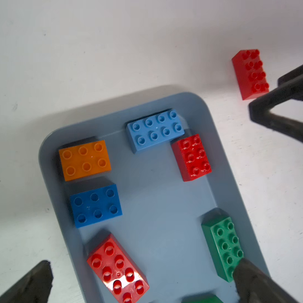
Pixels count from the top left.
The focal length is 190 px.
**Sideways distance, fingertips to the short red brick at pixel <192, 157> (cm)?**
5.7cm right.

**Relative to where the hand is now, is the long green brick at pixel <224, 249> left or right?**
Right.

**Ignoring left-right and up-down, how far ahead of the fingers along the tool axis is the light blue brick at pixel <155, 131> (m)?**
Approx. 0.150m.

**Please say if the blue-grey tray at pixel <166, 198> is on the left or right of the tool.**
Right.

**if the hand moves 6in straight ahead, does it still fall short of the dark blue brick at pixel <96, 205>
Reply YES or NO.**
NO.

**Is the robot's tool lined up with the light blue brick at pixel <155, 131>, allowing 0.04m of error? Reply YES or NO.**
YES.

